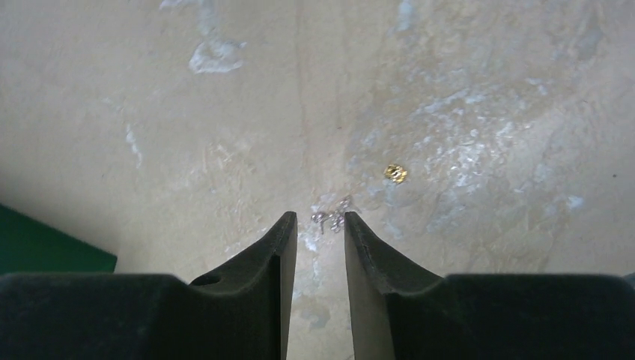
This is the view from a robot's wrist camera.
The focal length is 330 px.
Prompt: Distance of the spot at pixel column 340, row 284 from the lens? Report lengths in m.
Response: Looks like 0.227 meters.

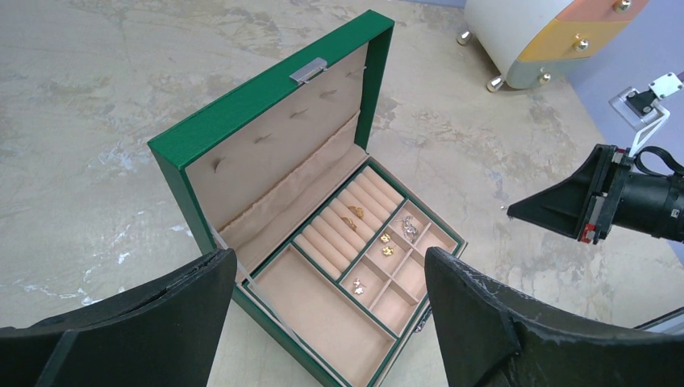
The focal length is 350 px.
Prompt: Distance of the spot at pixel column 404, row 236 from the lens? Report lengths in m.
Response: Looks like 0.424 meters.

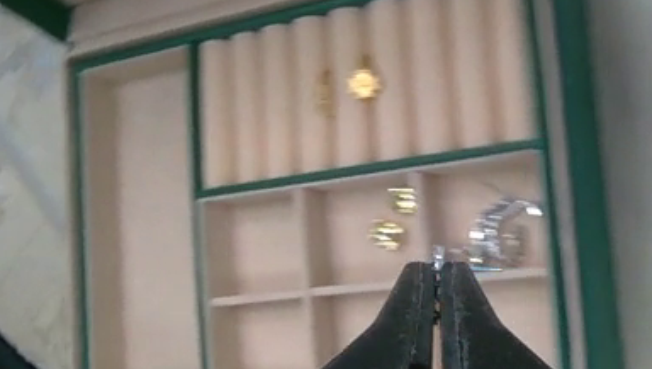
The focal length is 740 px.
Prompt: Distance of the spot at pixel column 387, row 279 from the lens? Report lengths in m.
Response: Looks like 0.272 meters.

